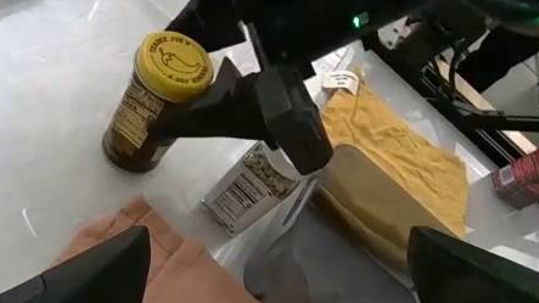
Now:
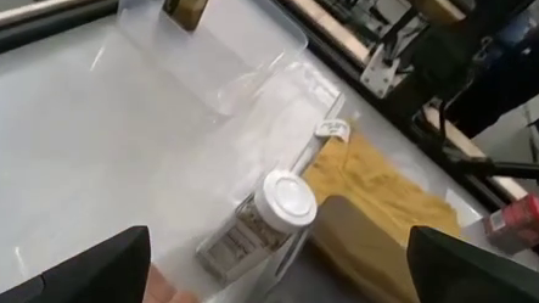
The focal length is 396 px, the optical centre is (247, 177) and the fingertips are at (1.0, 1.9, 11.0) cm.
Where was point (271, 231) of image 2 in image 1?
[280, 179]
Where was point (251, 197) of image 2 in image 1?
[258, 145]
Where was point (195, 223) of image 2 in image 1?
[200, 171]
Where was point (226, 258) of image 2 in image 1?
[234, 207]
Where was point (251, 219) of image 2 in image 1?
[258, 167]
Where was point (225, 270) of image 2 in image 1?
[233, 220]
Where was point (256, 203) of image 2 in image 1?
[263, 151]
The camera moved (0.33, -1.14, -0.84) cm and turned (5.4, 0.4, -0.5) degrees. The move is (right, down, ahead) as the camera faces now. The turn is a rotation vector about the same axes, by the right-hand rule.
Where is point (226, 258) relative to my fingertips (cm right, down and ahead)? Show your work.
Same point in image 1: (234, 207)
Lens distortion: small
Without the rotation = (234, 207) rotated by (-5.4, -0.4, 0.5) degrees = (231, 245)
Disparity in y = 245 − 258 = -13 px
Pixels from centre = 245 − 177 = 68 px
Depth = (focal length × move down − pixels from centre × move ahead) / disparity = (396 × (-1.14) − 68 × (-0.84)) / (-13) = (-451.44 − (-57.12)) / (-13) = -394.32 / (-13) = 30.3 cm
Right of the camera = (x − centre x) × depth / focal length = (226 − 247) × 30.3 / 396 = -1.6 cm
Down from the camera = (y − centre y) × depth / focal length = (258 − 177) × 30.3 / 396 = 6.2 cm
Offset = (right, down, depth) − fingertips = (-1.6, 6.2, 30.3) − (1.0, 1.9, 11.0) = (-2.6, 4.3, 19.3) cm
Would the fingertips close on that exact spot? no
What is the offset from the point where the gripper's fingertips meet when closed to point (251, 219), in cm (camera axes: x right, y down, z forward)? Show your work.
Same point in image 1: (258, 167)
Lens distortion: small
Without the rotation = (258, 167) rotated by (-5.4, -0.4, 0.5) degrees = (255, 204)
Disparity in y = 204 − 219 = -15 px
Pixels from centre = 204 − 177 = 27 px
Depth = (focal length × move down − pixels from centre × move ahead) / disparity = (396 × (-1.14) − 27 × (-0.84)) / (-15) = (-451.44 − (-22.68)) / (-15) = -428.76 / (-15) = 28.6 cm
Right of the camera = (x − centre x) × depth / focal length = (251 − 247) × 28.6 / 396 = 0.3 cm
Down from the camera = (y − centre y) × depth / focal length = (219 − 177) × 28.6 / 396 = 3.0 cm
Offset = (right, down, depth) − fingertips = (0.3, 3.0, 28.6) − (1.0, 1.9, 11.0) = (-0.7, 1.1, 17.6) cm
Would the fingertips close on that exact spot? no
